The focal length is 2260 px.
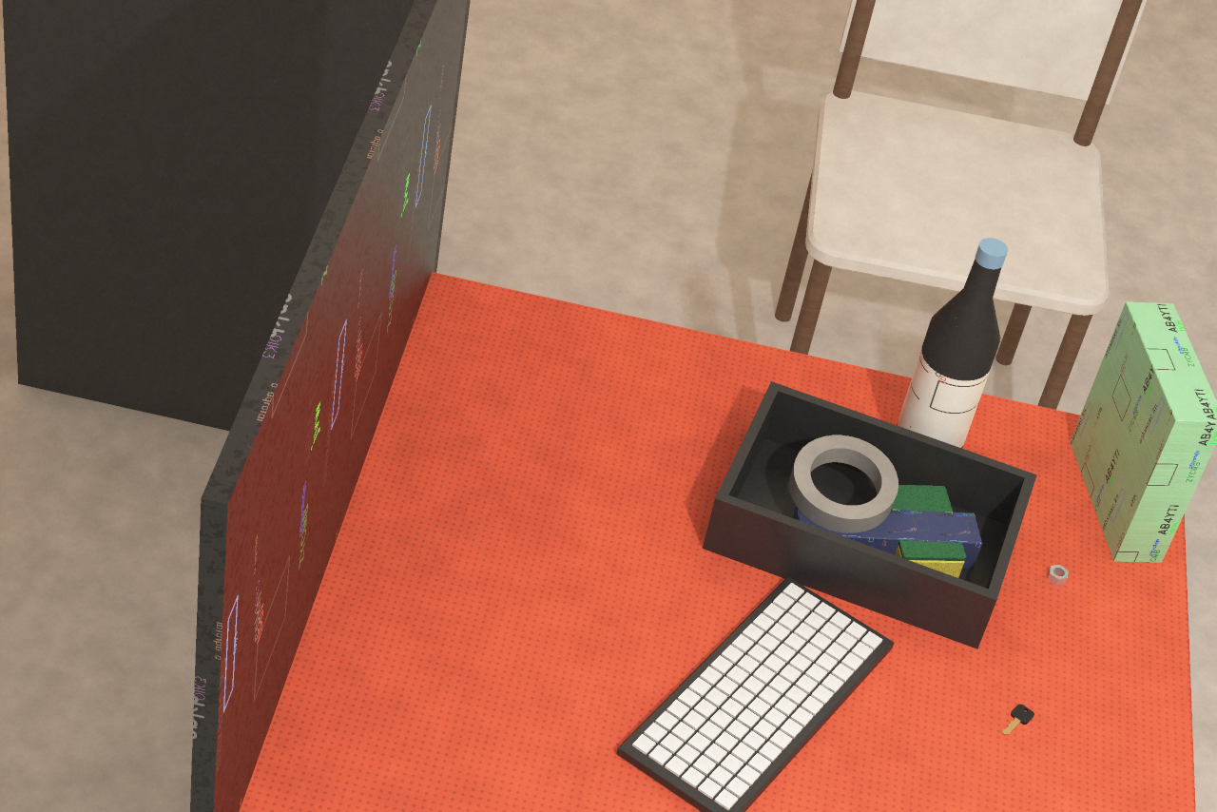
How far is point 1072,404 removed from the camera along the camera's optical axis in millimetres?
3756

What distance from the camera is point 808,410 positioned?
2440 millimetres

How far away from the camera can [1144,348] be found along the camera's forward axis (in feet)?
7.767

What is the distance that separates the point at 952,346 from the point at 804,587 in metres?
0.295

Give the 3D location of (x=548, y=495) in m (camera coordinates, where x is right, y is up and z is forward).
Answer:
(-0.063, -0.094, 2.377)

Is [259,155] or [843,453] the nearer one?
[843,453]

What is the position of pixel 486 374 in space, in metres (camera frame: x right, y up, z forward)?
(-0.135, 0.035, 2.500)

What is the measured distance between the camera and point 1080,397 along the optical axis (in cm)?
377.1

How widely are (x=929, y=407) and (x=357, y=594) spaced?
64.3 centimetres

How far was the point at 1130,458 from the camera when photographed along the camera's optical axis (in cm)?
239.5

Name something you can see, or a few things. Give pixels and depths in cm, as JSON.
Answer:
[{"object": "key", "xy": [1018, 718], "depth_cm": 224.3}, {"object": "bottle", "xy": [956, 355], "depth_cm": 235.7}]

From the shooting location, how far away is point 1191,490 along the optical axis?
236.3 cm

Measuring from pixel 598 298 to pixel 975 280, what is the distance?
1.509 metres

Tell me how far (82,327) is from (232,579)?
1691mm

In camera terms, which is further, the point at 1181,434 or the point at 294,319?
the point at 1181,434

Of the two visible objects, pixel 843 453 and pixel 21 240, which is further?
pixel 21 240

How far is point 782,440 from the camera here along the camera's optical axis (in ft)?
8.136

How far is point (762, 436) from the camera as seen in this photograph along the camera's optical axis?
96.19 inches
